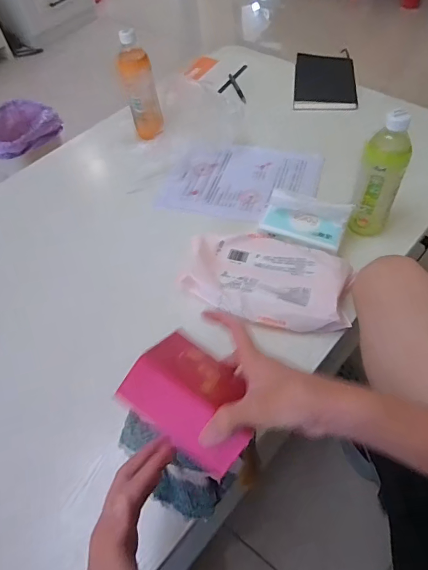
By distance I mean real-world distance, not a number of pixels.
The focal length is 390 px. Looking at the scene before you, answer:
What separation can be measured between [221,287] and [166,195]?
0.921 ft

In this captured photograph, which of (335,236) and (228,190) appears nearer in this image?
(335,236)

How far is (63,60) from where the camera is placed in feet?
6.87

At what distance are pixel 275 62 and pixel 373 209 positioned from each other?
63.1cm

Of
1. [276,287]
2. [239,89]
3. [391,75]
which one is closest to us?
[276,287]

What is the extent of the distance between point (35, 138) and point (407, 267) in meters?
1.20

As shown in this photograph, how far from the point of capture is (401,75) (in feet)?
6.64

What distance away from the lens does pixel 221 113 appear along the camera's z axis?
2.703 feet

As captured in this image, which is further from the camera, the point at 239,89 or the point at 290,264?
the point at 239,89

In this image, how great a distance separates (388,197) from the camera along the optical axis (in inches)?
23.33

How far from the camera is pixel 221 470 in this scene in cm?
33.0

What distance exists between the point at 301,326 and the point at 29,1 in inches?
86.91

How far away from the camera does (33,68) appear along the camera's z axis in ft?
6.84

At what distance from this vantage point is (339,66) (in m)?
0.95

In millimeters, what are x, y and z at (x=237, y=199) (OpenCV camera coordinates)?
(46, -164, 739)

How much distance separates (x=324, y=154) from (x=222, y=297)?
42.4 centimetres

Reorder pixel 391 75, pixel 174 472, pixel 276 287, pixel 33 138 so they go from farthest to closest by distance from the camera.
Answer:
pixel 391 75
pixel 33 138
pixel 276 287
pixel 174 472

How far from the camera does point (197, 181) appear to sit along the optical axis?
0.78m

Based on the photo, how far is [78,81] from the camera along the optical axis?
84.62 inches

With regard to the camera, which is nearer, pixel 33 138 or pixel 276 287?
pixel 276 287

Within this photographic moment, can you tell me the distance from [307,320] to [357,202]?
0.22 m

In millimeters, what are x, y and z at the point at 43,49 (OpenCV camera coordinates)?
(-891, -1233, 2033)

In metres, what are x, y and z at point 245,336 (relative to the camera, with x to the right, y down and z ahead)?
(0.032, 0.051, 0.389)
